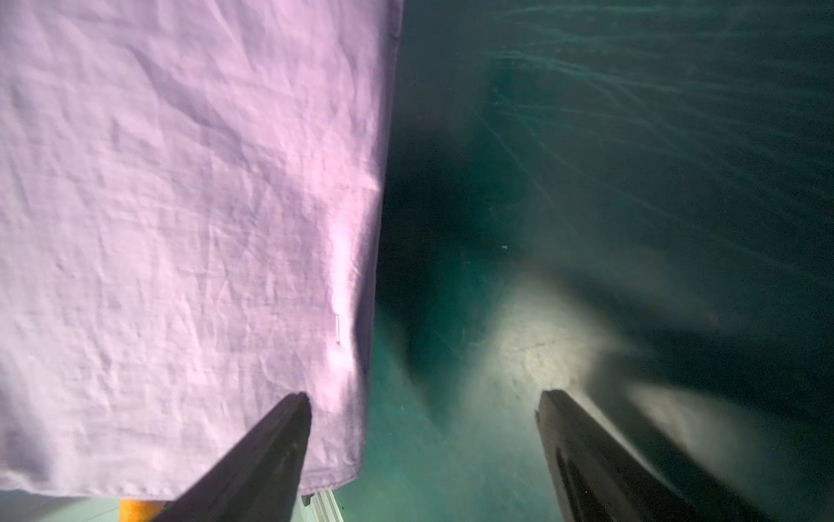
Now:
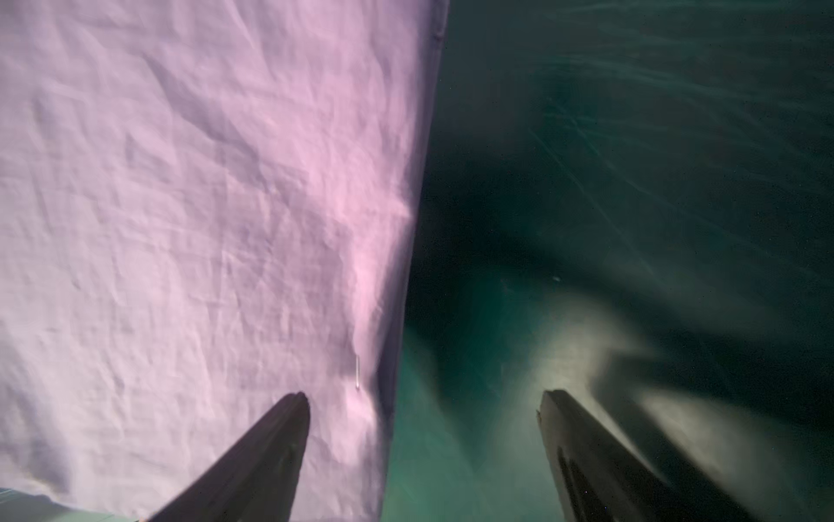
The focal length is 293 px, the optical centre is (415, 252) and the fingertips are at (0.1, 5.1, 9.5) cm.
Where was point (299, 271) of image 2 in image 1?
[281, 242]
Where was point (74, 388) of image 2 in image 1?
[56, 369]
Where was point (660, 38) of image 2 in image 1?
[575, 36]
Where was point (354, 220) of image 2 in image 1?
[329, 194]
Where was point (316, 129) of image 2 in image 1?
[294, 114]
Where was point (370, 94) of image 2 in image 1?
[340, 84]
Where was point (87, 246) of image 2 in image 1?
[70, 228]
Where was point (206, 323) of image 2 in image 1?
[195, 293]
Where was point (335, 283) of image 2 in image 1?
[314, 251]
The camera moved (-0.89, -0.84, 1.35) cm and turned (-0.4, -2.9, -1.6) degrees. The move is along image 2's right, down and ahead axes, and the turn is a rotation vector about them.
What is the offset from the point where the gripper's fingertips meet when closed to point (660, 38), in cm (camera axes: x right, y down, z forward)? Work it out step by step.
Same point in image 1: (575, 36)
Lens distortion: small
Corrected for the turn = (575, 36) rotated by (0.4, 2.9, 1.6) degrees = (602, 31)
Shift in x = 602 - 660 = -58 px
Pixels from centre = 602 - 415 = 187 px
Depth = (focal length × move right - pixels from centre × move ahead) / shift = (293 × (-0.89) - 187 × 1.35) / (-58) = (-260.77 - 252.45) / (-58) = -513.22 / (-58) = 8.8 cm
Right of the camera ≈ 7.4 cm
Down from the camera ≈ -6.0 cm
Offset = (right, down, depth) - fingertips = (7.4, -6.0, 8.8) - (0.1, 5.1, 9.5) = (7.3, -11.1, -0.7) cm
Would the fingertips close on that exact spot? no
